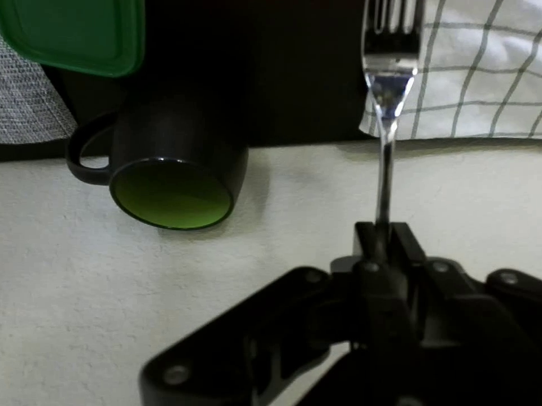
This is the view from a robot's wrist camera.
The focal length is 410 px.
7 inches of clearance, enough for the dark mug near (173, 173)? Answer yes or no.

yes

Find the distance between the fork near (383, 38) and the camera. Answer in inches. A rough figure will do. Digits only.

6

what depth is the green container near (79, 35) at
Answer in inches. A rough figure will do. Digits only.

11

